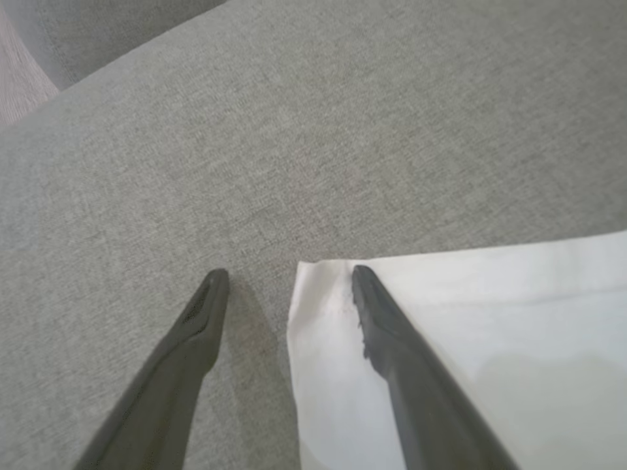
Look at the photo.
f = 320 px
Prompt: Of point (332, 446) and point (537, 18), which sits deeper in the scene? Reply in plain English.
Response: Point (537, 18) sits farther back.

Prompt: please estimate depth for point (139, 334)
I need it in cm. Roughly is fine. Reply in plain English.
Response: That's 10 cm.

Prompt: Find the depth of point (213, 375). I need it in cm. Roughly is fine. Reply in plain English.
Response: About 10 cm.

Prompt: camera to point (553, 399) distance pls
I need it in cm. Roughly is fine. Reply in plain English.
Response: Maybe 9 cm.

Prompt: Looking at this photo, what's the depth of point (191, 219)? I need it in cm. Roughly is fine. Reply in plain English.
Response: Approximately 11 cm.

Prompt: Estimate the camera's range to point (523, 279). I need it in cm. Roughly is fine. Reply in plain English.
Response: About 10 cm from the camera.

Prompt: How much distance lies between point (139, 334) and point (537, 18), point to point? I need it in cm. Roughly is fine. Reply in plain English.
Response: Roughly 19 cm.

